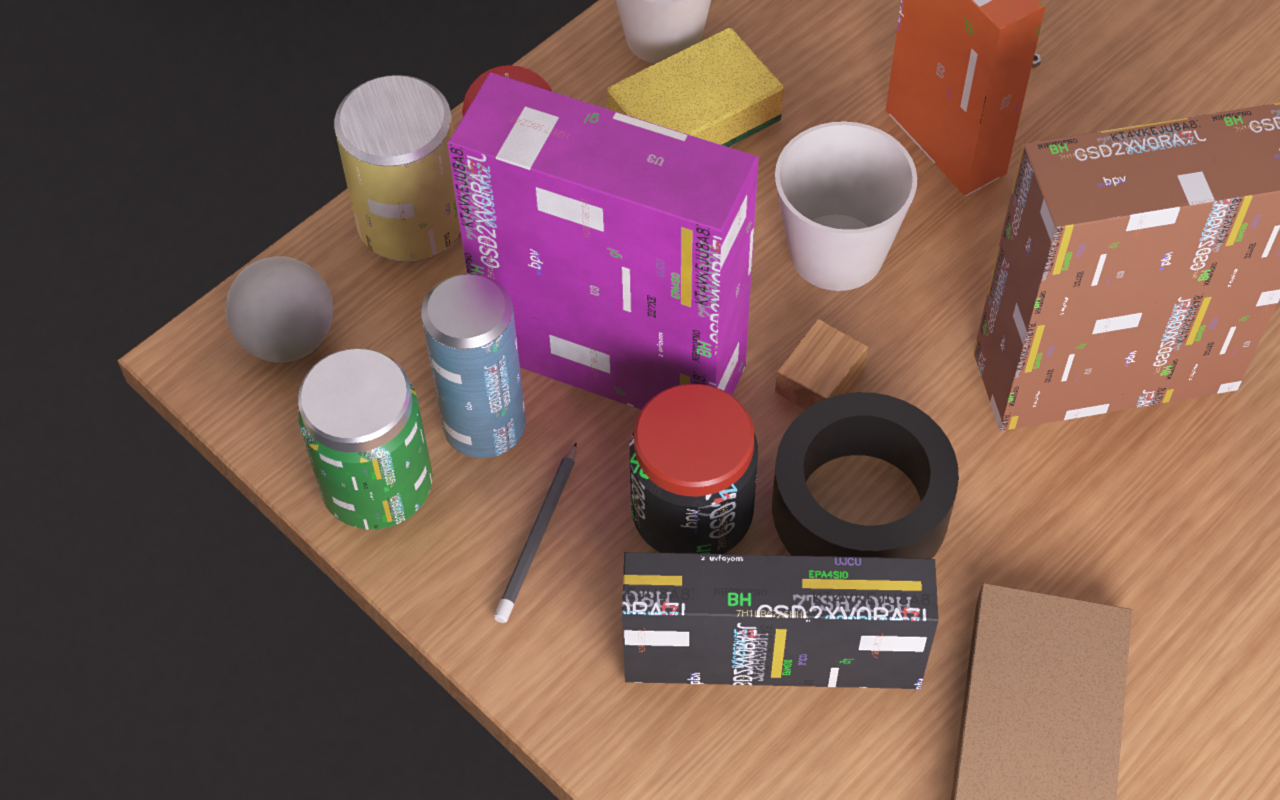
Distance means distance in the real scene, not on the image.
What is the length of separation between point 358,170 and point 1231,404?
1.886ft

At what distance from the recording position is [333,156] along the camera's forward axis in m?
2.326

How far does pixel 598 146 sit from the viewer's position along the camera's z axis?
1099mm

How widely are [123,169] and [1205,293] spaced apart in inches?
59.48

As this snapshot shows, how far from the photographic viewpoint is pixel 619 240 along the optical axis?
1.113m

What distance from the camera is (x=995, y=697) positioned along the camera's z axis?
1.123 m

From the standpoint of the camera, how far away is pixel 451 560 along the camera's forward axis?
1205mm

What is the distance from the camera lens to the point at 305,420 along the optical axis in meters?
1.135

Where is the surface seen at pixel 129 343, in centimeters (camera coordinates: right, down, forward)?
(-56.7, -6.3, 218.9)

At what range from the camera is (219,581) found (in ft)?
6.667

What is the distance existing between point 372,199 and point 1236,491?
0.575 meters

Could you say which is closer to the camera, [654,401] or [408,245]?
[654,401]

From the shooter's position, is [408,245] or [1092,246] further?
[408,245]

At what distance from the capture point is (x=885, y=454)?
1.232 metres

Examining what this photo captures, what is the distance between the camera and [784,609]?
3.547 feet

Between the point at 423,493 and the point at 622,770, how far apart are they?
0.214 metres

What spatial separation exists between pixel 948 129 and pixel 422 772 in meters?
0.910

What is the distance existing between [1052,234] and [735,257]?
17.8 centimetres

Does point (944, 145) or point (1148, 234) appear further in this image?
point (944, 145)

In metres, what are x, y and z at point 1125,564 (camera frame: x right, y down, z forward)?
(0.295, 0.100, 1.198)

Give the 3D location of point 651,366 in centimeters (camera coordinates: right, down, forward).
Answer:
(0.7, -2.1, 121.1)
